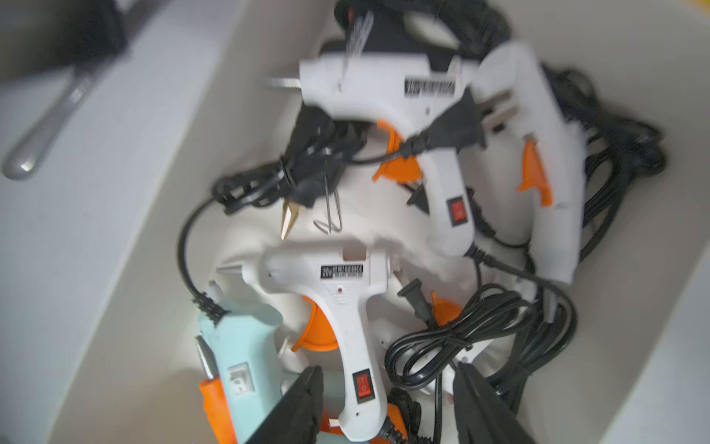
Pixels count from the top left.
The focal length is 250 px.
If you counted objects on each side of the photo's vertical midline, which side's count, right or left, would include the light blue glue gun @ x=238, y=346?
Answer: left
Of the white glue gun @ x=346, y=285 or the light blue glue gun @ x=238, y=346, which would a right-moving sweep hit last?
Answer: the white glue gun
